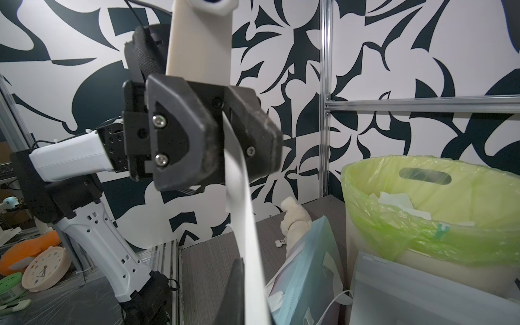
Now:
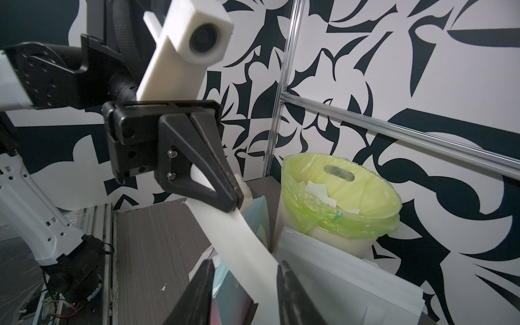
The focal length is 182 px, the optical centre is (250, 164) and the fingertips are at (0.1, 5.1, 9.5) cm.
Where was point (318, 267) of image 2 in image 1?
[425, 311]
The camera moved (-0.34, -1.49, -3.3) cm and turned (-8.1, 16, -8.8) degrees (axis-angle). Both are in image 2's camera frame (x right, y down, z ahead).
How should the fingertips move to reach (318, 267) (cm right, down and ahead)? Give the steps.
In image 1: (425, 311)
Lens distortion: small
With the camera's turn undone = (425, 311) rotated by (8.1, -16, 8.8) degrees = (321, 268)
Disparity in x = 321 - 318 = 3 px, too small to triangulate
Estimated depth ~ 30.2 cm
Right of the camera ~ 11.3 cm
Down from the camera ~ 16.1 cm
From the fingertips = (right, down, depth) - fingertips = (11.3, 16.1, 30.2) - (0.1, 5.1, 9.5) = (11.2, 11.0, 20.7) cm
Between the fingers? no
